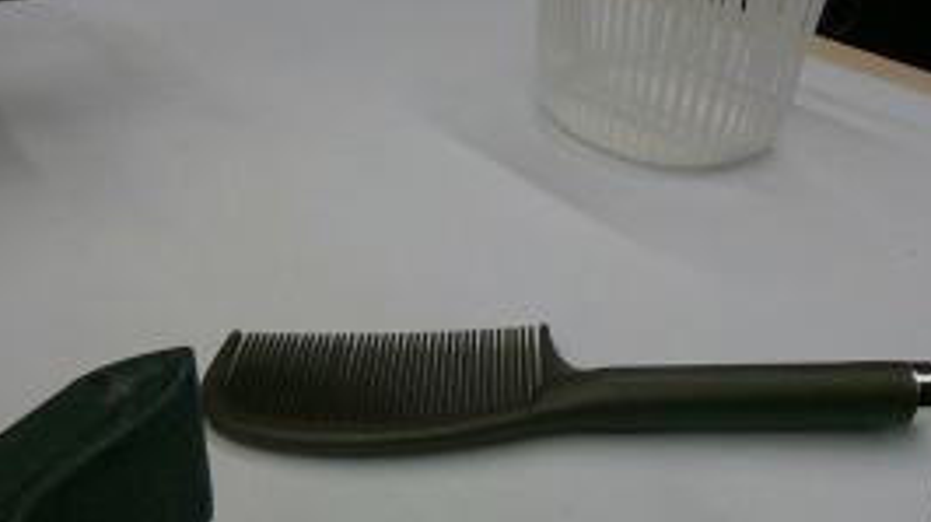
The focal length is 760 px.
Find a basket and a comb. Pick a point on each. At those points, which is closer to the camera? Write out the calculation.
Basket: at (680, 22), depth ≈ 30.3 cm
Comb: at (558, 394), depth ≈ 22.1 cm
Depths: 22.1 < 30.3
Closer to the camera: comb
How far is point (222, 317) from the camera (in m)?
0.26
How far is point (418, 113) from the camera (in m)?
0.39
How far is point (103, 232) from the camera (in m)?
0.30
